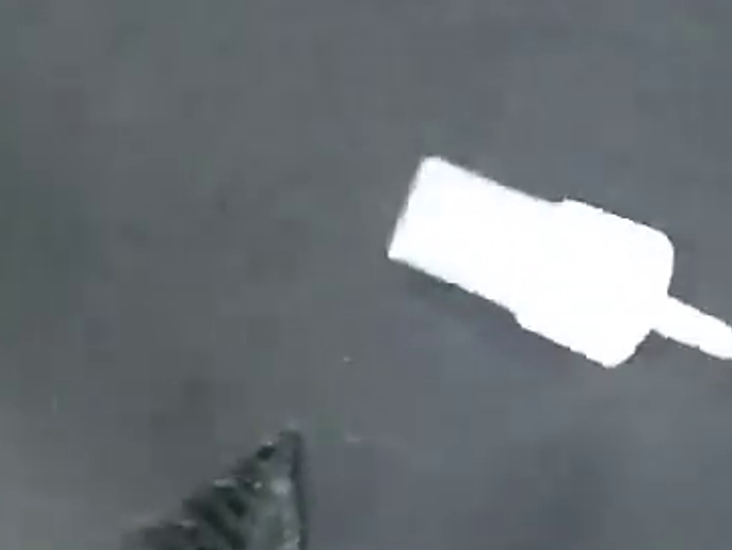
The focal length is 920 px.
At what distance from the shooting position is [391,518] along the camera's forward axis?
18.4 cm

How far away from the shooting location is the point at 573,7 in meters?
0.145

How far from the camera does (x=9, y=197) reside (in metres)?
0.157

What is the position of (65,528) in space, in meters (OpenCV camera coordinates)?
(-0.060, 0.051, 0.184)

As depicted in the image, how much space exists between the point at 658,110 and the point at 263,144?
65 millimetres

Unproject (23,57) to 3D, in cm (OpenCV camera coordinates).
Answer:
(-5.3, -3.4, 14.8)

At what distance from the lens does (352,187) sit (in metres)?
0.156

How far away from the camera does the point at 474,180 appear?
0.511 feet

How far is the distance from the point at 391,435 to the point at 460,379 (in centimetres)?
1.8

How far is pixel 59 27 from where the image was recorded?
14.6 cm

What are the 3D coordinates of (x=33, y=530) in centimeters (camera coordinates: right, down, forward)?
(-6.7, 5.1, 18.4)

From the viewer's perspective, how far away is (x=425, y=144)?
0.153m

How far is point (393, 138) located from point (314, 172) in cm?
1.4

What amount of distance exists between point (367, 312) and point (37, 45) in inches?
2.70

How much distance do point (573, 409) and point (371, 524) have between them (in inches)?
1.87

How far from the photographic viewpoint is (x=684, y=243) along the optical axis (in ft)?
0.528

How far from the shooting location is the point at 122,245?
160mm
